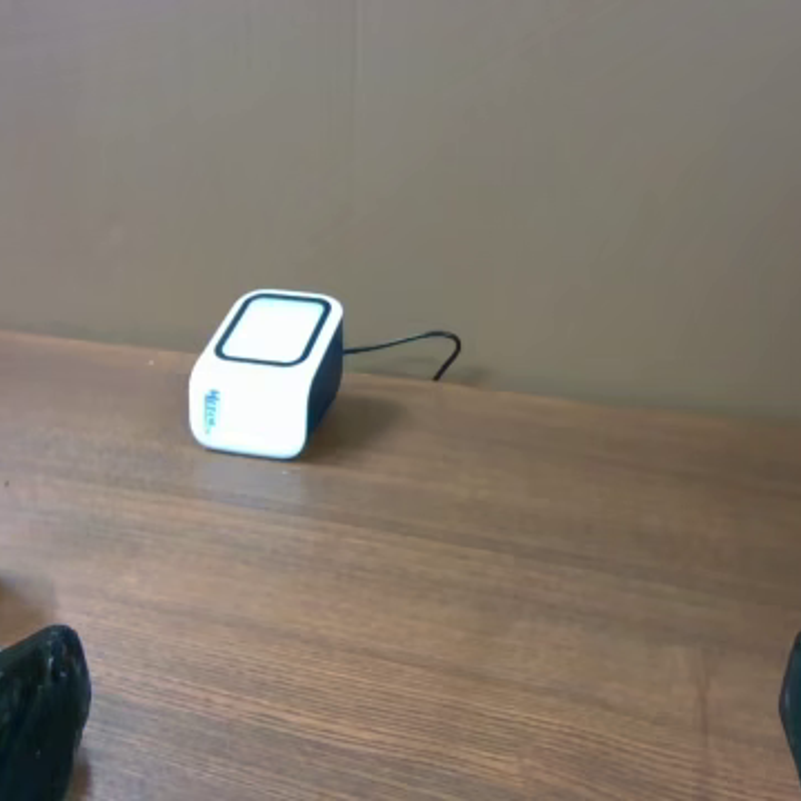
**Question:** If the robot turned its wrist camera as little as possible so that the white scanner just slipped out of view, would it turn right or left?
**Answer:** Right

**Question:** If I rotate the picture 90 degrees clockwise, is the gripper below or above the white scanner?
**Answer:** Below

